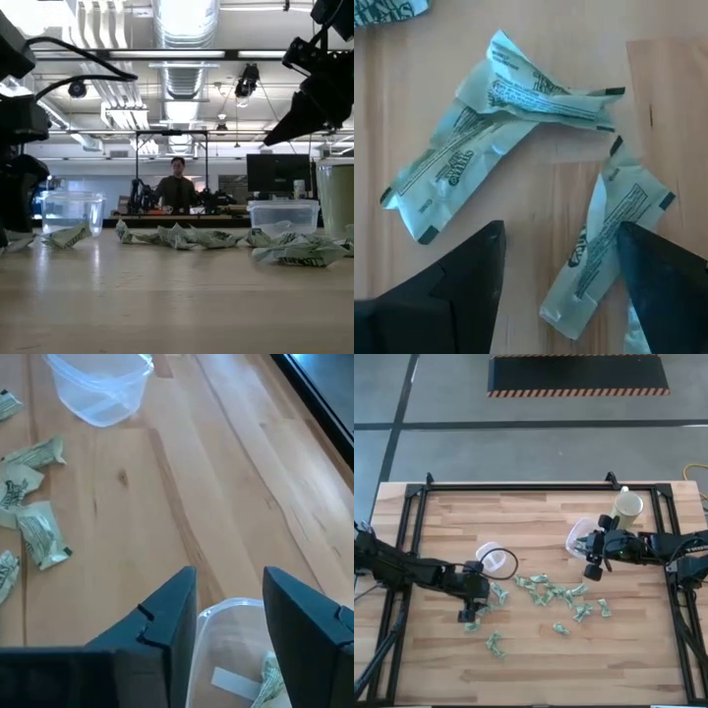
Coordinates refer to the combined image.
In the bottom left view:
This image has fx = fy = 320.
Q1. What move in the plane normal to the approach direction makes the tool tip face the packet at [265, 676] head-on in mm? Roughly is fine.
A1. right: 30 mm / down: 117 mm

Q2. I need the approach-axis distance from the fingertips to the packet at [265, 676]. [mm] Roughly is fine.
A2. around 74 mm

